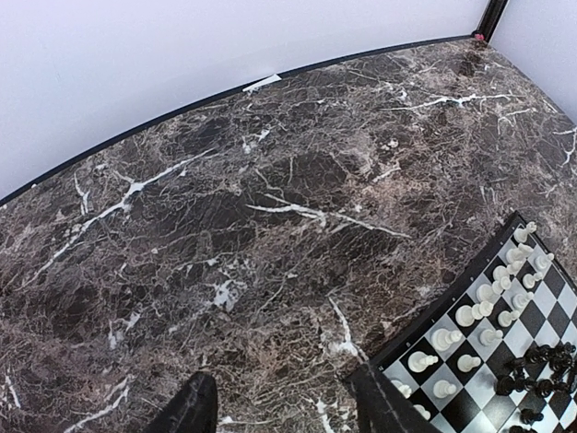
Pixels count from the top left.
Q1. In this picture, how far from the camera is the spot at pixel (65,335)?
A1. 24.5 cm

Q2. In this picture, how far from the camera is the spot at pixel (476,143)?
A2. 38.2 cm

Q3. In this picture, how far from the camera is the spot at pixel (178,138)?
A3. 36.4 cm

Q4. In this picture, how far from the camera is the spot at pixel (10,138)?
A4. 28.5 cm

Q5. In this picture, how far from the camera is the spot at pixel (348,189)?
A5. 33.5 cm

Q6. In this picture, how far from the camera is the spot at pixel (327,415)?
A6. 22.8 cm

